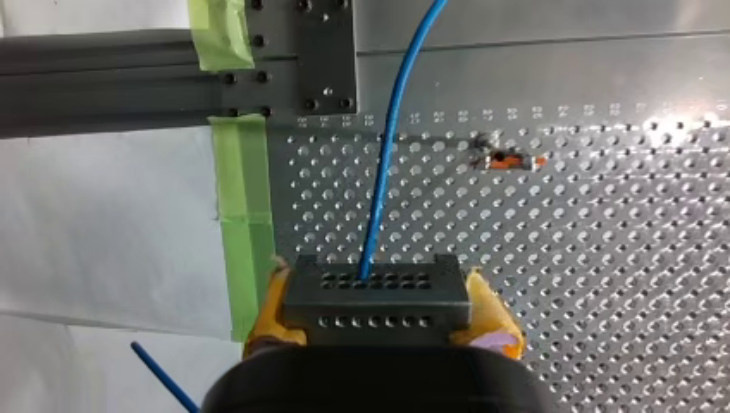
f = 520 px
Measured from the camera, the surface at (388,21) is 16.9 inches away.
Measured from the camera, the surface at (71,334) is 21.4 inches away.
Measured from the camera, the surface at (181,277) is 19.9 inches away.
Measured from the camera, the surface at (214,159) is 18.7 inches away.
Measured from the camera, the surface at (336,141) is 18.0 inches away.
